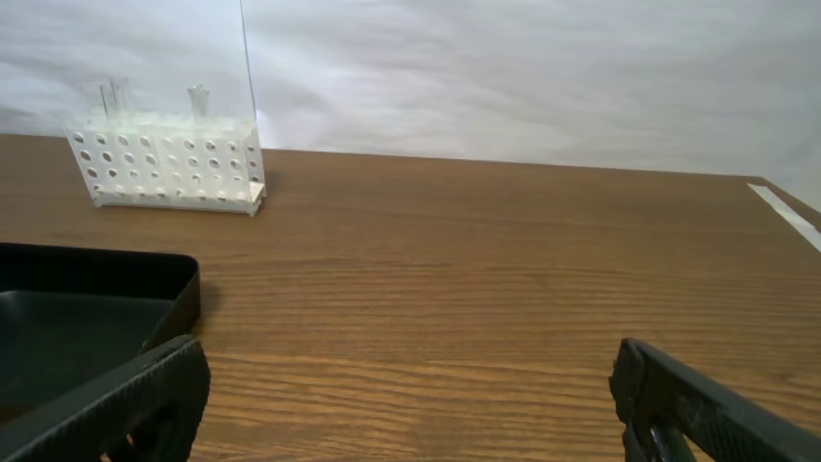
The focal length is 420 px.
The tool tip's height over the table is 16.9 centimeters.
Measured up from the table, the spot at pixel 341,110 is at 6.3 centimeters.
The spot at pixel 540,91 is 10.7 centimeters above the table.
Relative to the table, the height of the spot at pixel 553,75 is 12.9 centimeters.
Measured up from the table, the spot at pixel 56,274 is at 2.5 centimeters.
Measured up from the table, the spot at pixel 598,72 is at 13.7 centimeters.
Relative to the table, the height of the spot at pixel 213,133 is 8.9 centimeters.
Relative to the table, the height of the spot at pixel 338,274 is 0.0 centimeters.
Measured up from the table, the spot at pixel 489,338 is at 0.0 centimeters.
